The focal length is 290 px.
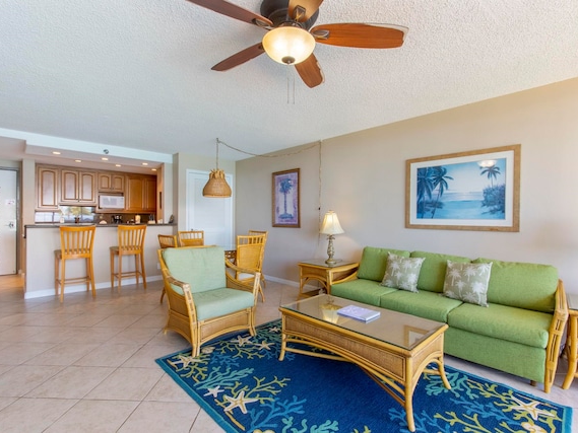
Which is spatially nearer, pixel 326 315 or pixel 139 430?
pixel 139 430

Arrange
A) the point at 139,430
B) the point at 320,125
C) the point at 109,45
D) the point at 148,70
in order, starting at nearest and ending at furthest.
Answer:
the point at 139,430 → the point at 109,45 → the point at 148,70 → the point at 320,125

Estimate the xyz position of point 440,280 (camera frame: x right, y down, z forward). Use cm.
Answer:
(155, 66, 298)

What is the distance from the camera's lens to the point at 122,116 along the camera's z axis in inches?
134

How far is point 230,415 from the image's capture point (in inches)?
68.8

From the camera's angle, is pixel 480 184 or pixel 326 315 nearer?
pixel 326 315

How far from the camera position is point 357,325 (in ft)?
6.78

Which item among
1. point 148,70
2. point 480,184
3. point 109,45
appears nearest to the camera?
point 109,45

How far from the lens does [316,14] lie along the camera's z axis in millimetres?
1649

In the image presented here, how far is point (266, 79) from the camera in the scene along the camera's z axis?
8.30ft

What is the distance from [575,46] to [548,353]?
7.09 ft

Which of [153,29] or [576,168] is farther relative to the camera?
[576,168]

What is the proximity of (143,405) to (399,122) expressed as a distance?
3.79 metres

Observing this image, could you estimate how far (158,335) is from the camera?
115 inches

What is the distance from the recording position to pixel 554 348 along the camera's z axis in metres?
2.02

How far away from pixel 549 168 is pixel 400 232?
1.53 m

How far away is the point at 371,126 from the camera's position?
3.86 meters

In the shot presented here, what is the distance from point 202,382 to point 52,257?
151 inches

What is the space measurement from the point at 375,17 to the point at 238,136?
2.85 m

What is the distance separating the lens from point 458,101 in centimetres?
304

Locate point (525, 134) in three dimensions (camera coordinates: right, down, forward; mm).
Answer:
(2262, -787, 2785)

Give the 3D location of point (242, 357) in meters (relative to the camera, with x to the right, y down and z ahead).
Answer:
(-0.40, 1.20, 2.47)

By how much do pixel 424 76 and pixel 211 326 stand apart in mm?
2857
